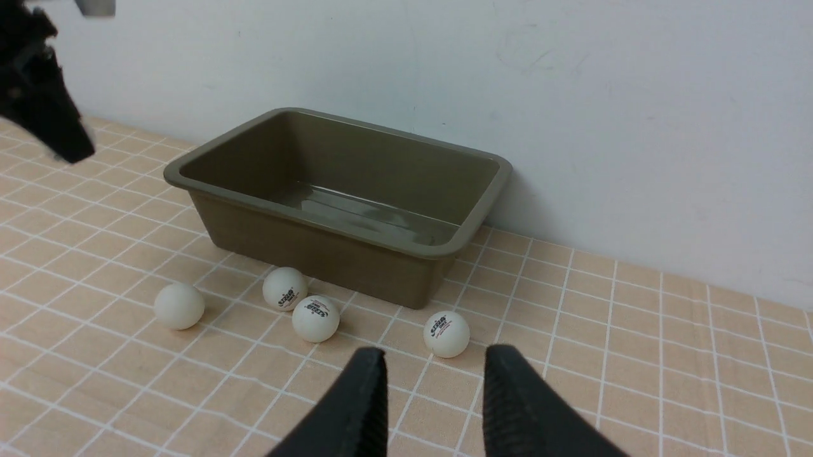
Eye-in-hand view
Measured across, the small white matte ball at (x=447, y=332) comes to 3.9 cm.
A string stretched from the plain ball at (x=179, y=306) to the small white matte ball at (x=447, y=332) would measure 22.6 cm.
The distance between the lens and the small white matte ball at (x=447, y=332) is 47.9 cm.
